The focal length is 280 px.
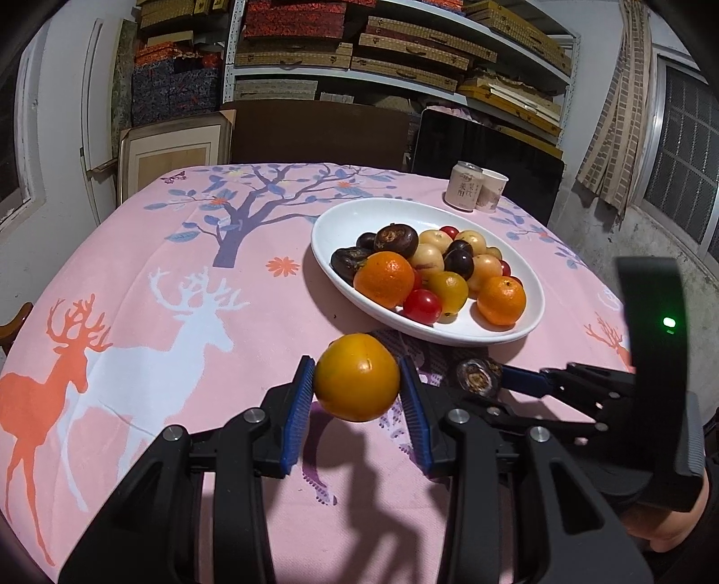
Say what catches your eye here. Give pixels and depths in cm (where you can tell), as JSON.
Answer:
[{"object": "white oval plate", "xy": [454, 331]}, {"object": "drink can", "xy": [465, 192], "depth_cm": 47.1}, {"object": "paper cup", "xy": [492, 190], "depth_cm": 48.3}, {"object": "yellow-orange fruit", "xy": [356, 376], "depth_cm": 10.2}]

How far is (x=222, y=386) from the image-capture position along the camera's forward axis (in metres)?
0.160

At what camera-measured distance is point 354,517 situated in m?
0.112

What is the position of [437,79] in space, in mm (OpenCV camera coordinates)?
(399, -1053, 992)

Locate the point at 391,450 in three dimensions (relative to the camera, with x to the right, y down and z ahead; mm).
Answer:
(22, 94, 148)

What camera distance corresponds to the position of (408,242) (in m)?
0.236

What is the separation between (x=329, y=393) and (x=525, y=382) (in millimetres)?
145

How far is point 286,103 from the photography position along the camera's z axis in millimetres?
1014

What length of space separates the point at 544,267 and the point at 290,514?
18.17 inches

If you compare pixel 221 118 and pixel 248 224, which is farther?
pixel 221 118

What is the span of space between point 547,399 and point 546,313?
13.3 centimetres

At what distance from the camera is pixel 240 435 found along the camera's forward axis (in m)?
0.067

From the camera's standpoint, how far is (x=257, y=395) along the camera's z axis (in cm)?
16.2

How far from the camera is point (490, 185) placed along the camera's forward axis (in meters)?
0.477

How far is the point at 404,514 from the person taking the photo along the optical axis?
0.381 ft

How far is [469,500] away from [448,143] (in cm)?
138.7

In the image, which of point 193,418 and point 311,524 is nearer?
point 311,524

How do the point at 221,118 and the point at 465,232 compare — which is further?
the point at 221,118
